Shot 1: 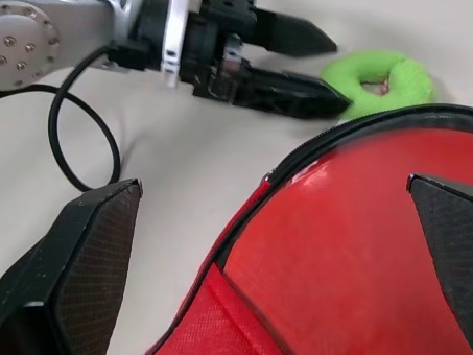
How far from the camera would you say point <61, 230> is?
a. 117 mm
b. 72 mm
b
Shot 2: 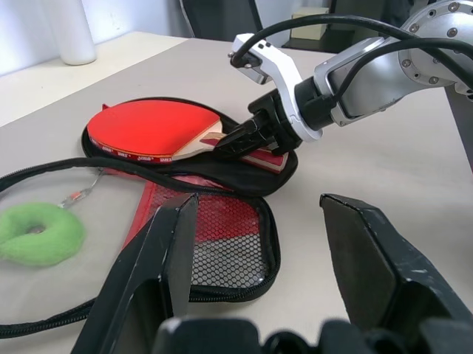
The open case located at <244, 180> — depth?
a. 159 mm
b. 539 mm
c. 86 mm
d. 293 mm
d
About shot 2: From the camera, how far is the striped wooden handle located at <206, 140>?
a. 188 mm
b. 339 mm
b
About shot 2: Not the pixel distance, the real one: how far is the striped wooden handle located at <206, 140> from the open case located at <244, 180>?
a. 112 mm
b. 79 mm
b
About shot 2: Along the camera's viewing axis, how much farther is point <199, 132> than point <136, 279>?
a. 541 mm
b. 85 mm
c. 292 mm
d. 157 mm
c
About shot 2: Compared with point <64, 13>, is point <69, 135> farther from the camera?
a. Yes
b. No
b
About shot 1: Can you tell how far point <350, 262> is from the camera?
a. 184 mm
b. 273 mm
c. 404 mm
a
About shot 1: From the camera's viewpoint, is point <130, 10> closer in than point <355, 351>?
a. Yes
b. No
b
